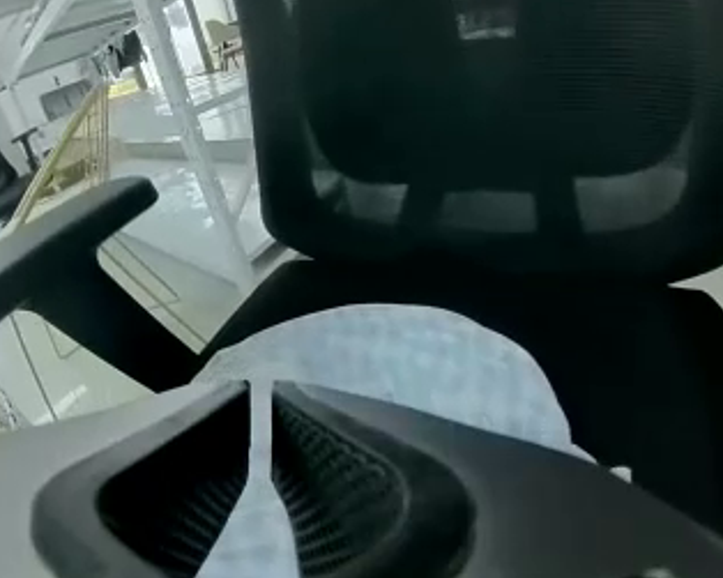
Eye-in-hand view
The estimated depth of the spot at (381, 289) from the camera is 37cm.
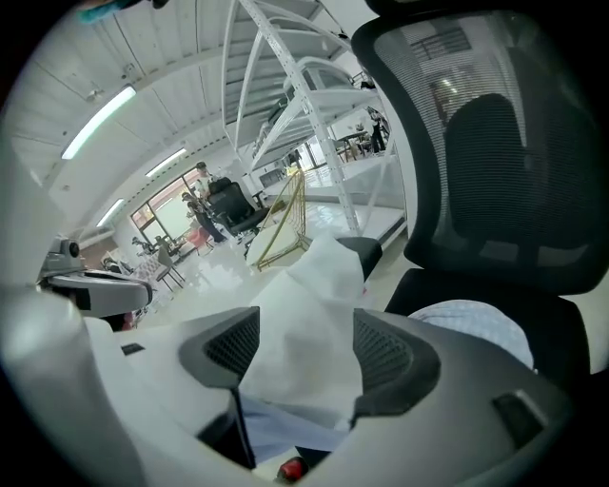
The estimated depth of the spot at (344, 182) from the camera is 57cm.
